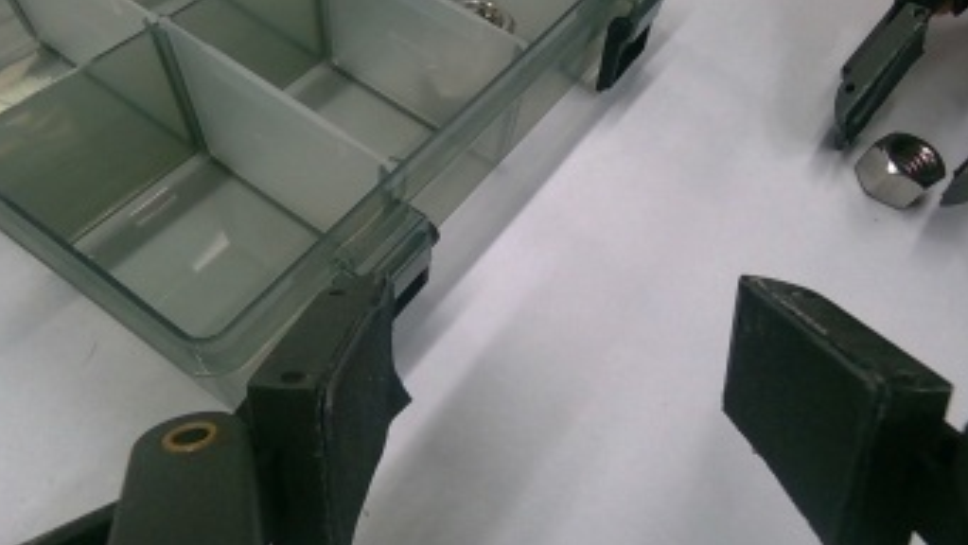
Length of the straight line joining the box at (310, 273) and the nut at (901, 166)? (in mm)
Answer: distance from the box to the nut is roughly 180mm
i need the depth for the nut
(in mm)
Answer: Looking through the camera, the nut is about 188mm away.
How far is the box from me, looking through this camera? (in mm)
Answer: Relative to the camera, the box sits at a depth of 108mm.
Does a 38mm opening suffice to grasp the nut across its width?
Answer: yes
